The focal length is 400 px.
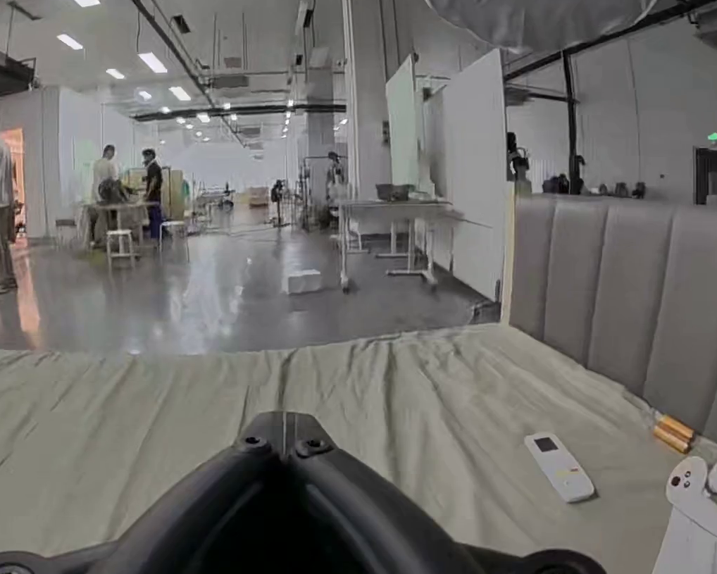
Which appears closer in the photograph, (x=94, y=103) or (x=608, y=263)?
(x=608, y=263)

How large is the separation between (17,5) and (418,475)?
26.574 feet

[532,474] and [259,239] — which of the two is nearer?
[532,474]

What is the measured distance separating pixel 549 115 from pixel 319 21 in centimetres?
580.7

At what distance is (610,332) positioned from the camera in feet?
2.33

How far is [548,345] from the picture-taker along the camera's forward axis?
90.5 cm

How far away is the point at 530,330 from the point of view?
0.97 meters

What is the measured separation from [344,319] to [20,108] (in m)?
7.01

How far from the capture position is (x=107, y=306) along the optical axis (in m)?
2.84

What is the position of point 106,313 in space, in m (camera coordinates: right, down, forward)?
(-1.915, 0.247, 2.657)

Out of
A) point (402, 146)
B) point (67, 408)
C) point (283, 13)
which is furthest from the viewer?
point (283, 13)

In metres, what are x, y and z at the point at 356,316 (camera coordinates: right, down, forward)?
(-0.009, 0.201, 2.723)

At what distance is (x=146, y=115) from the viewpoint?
246.13 inches

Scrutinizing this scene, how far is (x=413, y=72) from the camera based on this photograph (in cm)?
353.2

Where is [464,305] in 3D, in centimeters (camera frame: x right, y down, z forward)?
(79.1, 14.3, 293.7)

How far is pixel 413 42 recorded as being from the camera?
552.4 cm

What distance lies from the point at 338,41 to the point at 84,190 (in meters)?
5.46

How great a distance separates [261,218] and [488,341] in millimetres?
6229

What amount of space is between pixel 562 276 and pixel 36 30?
8.30 metres

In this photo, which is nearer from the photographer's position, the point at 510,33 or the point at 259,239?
the point at 510,33

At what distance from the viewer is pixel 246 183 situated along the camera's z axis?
688.3cm

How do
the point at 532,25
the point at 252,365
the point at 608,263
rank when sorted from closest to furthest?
the point at 608,263
the point at 252,365
the point at 532,25

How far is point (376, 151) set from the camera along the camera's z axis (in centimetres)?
567.8
